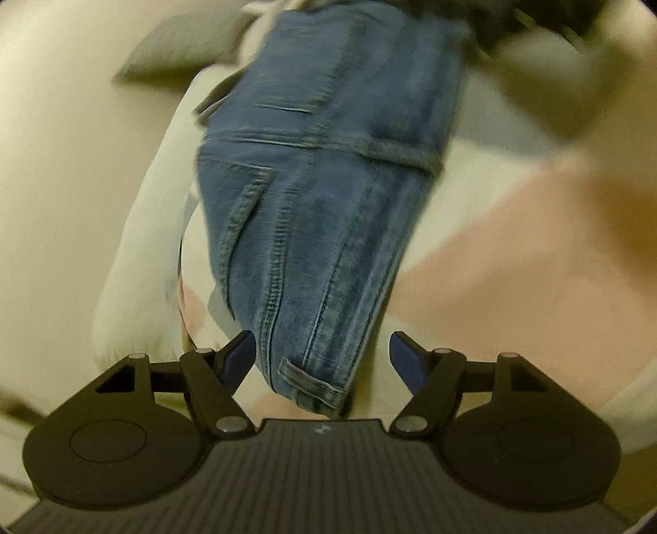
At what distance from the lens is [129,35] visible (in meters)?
0.725

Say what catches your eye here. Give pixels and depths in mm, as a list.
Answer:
- grey pillow (181, 54): 698 mm

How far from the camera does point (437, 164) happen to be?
161 mm

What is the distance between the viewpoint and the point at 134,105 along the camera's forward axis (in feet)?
2.300

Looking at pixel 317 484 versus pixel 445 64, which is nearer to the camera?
pixel 317 484

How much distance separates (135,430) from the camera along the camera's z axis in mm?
51

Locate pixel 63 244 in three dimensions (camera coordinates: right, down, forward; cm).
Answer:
(-60.9, -4.4, 52.5)

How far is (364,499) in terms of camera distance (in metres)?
0.040

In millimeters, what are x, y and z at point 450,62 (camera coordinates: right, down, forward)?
(83, -133, 159)

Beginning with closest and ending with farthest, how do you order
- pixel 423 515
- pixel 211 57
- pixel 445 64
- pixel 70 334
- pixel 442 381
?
pixel 423 515
pixel 442 381
pixel 445 64
pixel 70 334
pixel 211 57

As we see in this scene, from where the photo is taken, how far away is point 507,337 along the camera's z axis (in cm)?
12.1

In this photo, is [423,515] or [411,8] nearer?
[423,515]

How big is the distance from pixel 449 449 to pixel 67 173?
2.935ft

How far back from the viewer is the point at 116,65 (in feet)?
2.247

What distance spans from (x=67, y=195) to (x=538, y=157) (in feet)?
2.845

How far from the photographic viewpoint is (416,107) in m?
0.164
